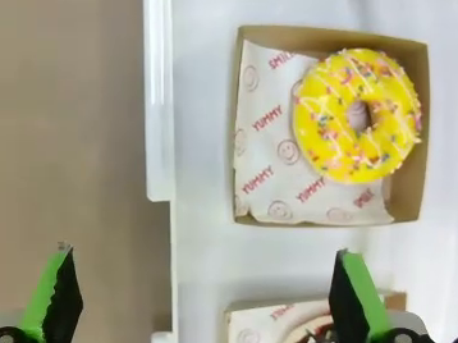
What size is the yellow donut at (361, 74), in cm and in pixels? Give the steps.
Real span ≈ 9.2 cm
Edges: (356, 49), (356, 182)
Span in the image = 182 - 49 = 133 px
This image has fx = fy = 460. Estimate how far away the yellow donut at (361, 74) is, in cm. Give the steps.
Distance from the camera = focal length × real span / span in the image = 460 × 9.2 / 133 = 31.8 cm
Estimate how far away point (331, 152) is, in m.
0.298
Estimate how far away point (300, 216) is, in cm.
31.8
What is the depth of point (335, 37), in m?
0.306
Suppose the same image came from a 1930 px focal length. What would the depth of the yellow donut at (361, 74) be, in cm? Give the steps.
Distance from the camera = focal length × real span / span in the image = 1930 × 9.2 / 133 = 133.5 cm
